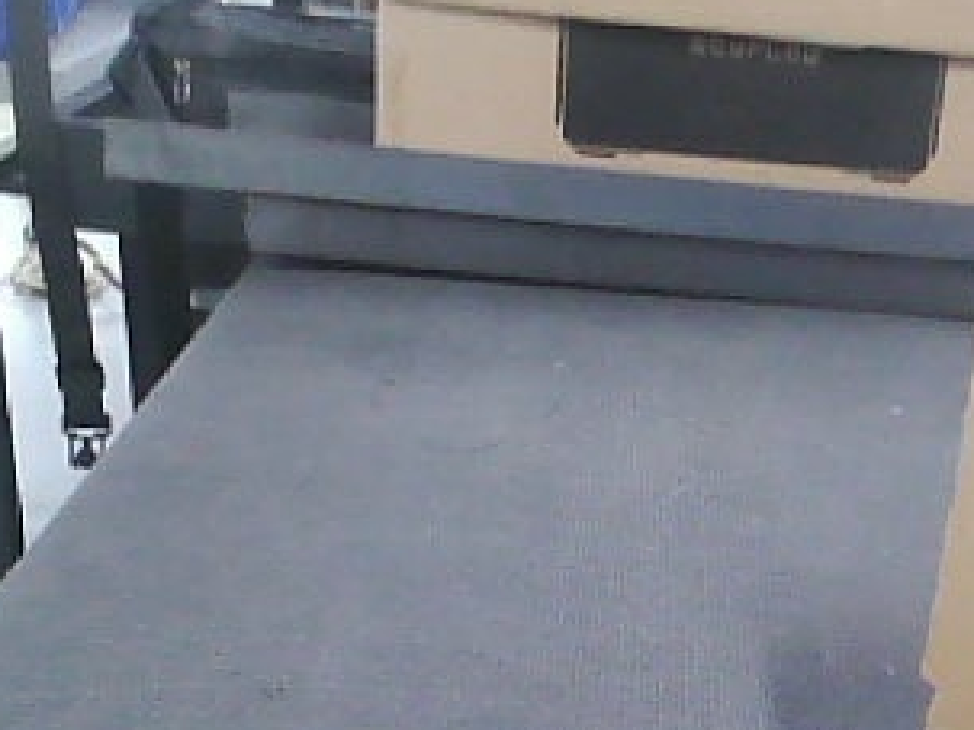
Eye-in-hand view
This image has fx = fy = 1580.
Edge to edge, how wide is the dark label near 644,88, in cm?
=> ~7.5 centimetres.
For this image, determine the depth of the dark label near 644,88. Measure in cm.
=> ~101.4 centimetres.
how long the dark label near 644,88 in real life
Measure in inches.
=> ~9.5 inches.
